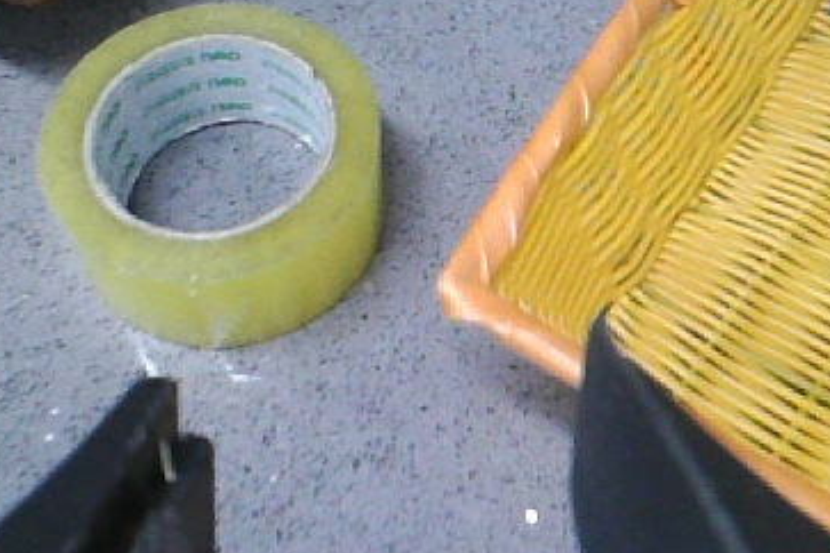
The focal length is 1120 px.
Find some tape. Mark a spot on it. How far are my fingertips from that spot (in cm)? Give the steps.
Where the fingertips would meet: pixel (392, 451), depth: about 11.7 cm
Tape: pixel (195, 67), depth: about 39.3 cm
Forward = object depth - fingertip depth = 39.3 - 11.7 = 27.6 cm
Right of the fingertips: about -6.2 cm
Down from the fingertips: about -5.8 cm
Distance = sqrt(forward^2 + right^2 + down^2) = sqrt(27.6^2 + (-6.2)^2 + (-5.8)^2) = 28.9 cm
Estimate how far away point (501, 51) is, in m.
0.437
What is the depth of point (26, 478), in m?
0.348
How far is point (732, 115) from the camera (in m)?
0.396
